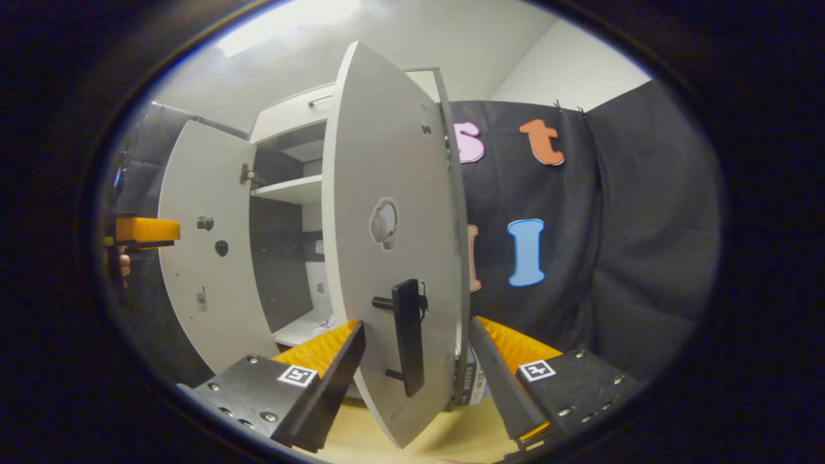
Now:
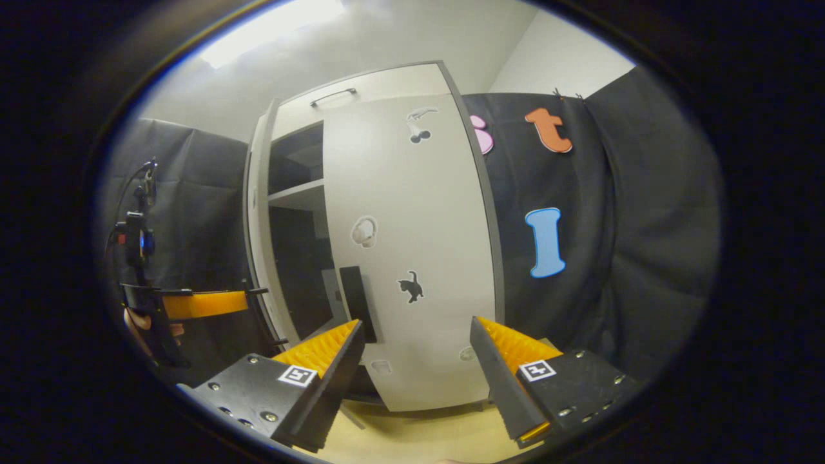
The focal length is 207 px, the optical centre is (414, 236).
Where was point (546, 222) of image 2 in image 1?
[528, 233]
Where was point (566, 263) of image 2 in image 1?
[546, 275]
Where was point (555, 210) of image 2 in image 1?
[540, 221]
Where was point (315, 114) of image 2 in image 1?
[312, 113]
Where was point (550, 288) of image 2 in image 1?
[527, 297]
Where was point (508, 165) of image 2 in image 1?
[496, 174]
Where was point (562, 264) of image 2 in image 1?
[541, 275]
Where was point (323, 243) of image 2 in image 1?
[312, 236]
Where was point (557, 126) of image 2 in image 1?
[551, 138]
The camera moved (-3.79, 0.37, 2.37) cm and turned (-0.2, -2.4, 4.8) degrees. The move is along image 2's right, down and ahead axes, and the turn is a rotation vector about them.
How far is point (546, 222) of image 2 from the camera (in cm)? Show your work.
In image 1: (528, 233)
Lens distortion: too large to triangulate
Estimated depth ~ 74.3 cm
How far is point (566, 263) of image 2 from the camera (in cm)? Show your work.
In image 1: (546, 275)
Lens distortion: too large to triangulate
Estimated depth ~ 71.7 cm
